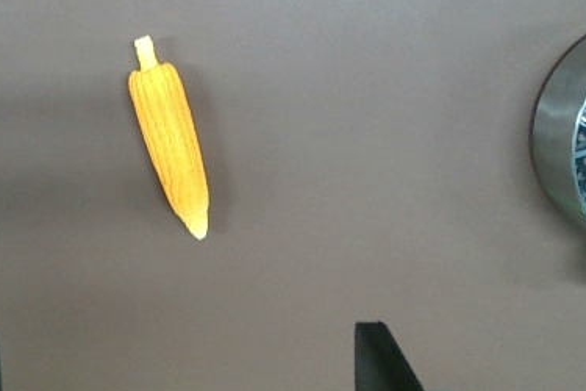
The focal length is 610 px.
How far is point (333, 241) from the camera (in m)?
0.63
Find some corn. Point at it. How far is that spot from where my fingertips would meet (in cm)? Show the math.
Where the fingertips would meet: pixel (179, 332), depth ≈ 16.4 cm
Corn: pixel (164, 121), depth ≈ 58.0 cm
Forward = object depth − fingertip depth = 58.0 − 16.4 = 41.6 cm
Right of the fingertips ≈ -4.1 cm
Down from the fingertips ≈ -5.1 cm
Distance = √(forward² + right² + down²) = √(41.6² + (-4.1)² + (-5.1)²) = 42.1 cm
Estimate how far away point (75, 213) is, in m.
0.64
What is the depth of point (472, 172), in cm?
61.4
